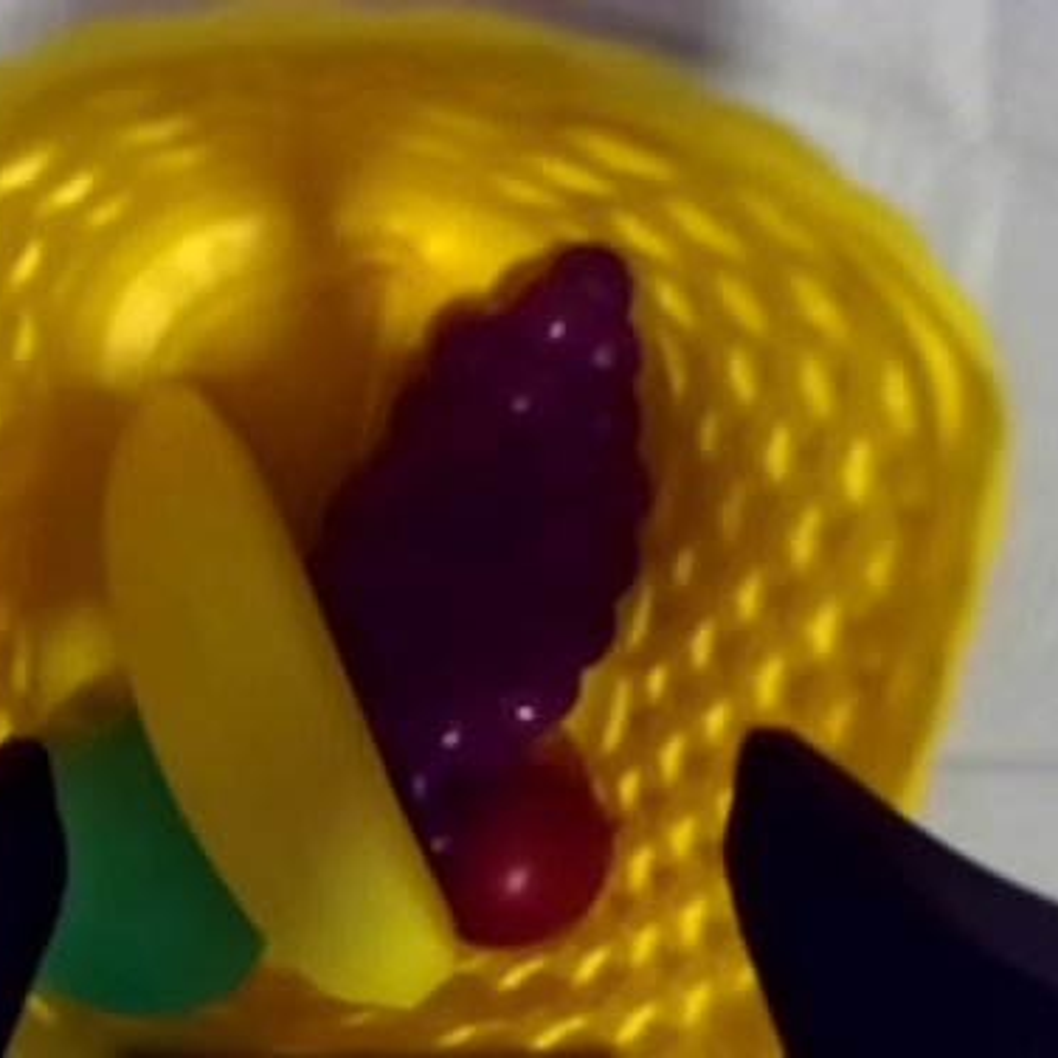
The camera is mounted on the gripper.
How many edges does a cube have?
Twelve edges.
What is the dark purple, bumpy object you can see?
It's a bunch of grapes, probably a toy one.
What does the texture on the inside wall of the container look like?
It has a woven-looking pattern of many small, shiny marks.
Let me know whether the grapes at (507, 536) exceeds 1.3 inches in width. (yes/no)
Yes.
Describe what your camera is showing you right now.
I'm looking down into a shiny yellow container holding what look like toy fruits: a purple bunch of grapes, a long yellow piece, a rounded green piece and a round red one. My two dark gripper fingers show at the lower left and lower right. The container sits on a pale surface.
